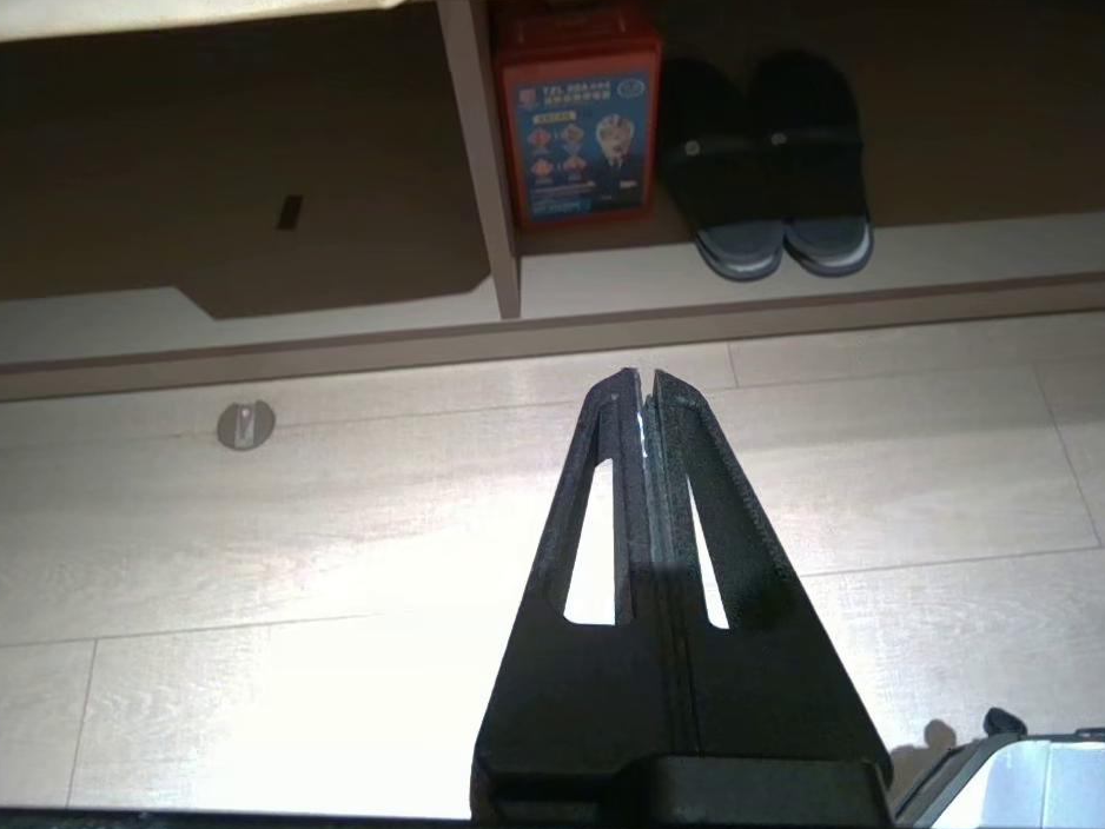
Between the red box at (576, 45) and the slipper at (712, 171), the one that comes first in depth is the red box.
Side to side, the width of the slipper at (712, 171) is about 10cm.
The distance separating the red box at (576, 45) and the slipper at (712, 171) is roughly 20cm.
